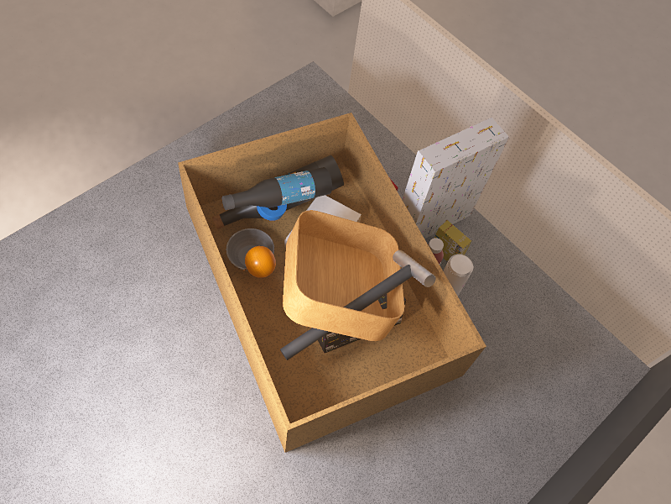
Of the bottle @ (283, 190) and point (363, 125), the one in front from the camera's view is the bottle @ (283, 190).
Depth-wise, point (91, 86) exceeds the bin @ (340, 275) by 4.5 feet.
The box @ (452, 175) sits 4.3 feet from the camera.
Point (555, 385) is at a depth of 4.5 feet.
